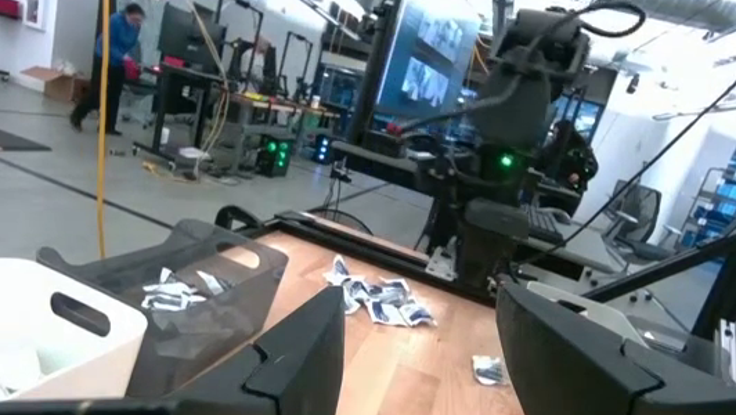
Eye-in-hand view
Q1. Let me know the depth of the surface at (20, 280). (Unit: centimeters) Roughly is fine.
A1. 33 cm

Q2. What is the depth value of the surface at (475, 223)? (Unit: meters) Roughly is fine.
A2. 0.40 m

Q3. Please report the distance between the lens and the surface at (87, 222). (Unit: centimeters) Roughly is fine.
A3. 278 cm

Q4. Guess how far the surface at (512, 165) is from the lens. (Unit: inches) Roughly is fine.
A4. 17 in

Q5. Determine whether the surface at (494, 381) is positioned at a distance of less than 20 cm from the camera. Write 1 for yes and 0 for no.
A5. 0

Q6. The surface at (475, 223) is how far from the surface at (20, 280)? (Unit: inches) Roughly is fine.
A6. 14 in

